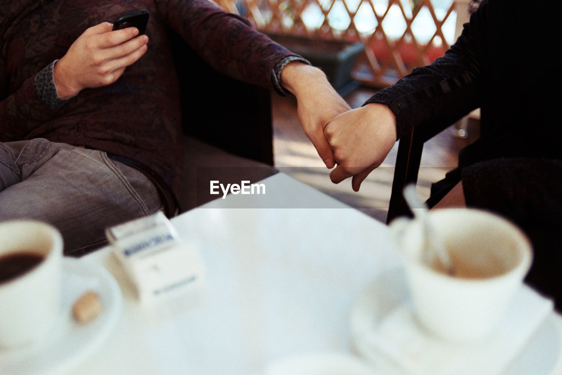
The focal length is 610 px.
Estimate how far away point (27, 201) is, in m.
0.658
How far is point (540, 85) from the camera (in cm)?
70.8
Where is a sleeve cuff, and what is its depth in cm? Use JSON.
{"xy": [49, 88], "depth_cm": 78.5}
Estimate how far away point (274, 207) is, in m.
0.599
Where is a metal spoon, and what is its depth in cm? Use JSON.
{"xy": [428, 234], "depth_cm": 40.6}
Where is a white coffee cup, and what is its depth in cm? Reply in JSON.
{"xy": [473, 274], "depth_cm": 40.9}
